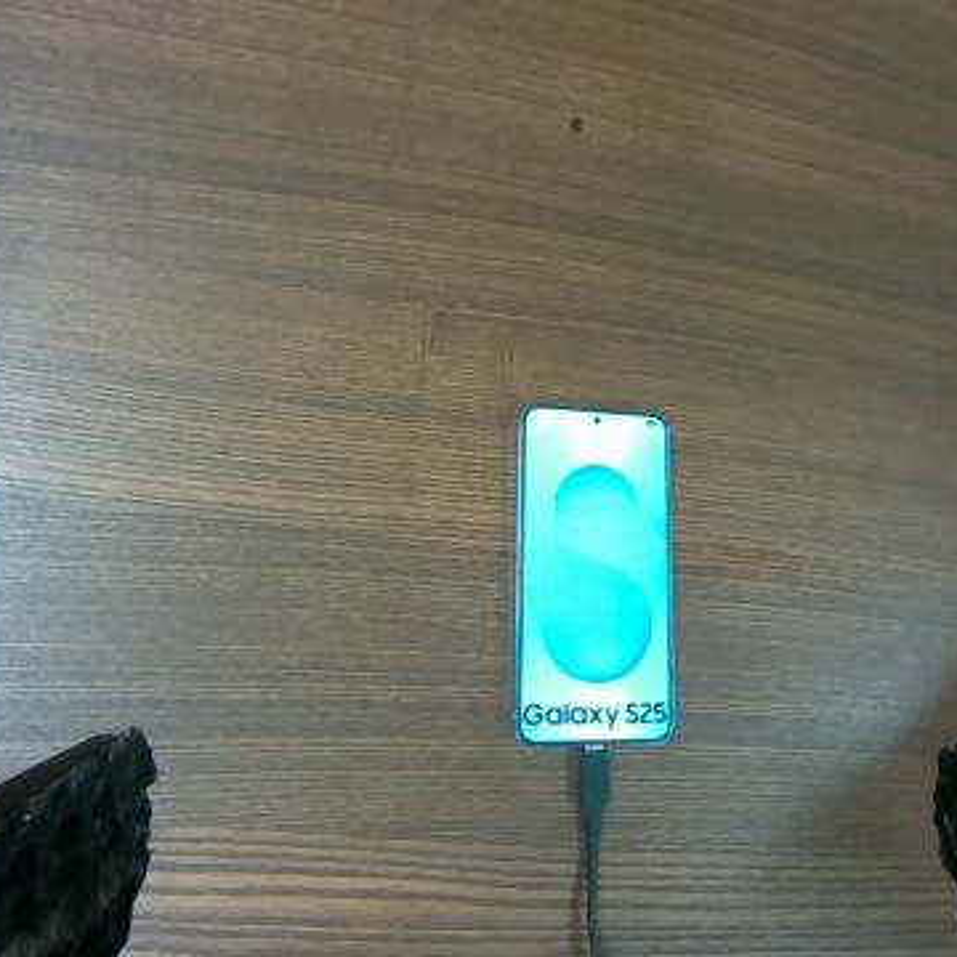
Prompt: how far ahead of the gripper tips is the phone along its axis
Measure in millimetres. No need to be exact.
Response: approximately 248 mm

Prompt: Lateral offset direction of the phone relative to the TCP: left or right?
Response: right

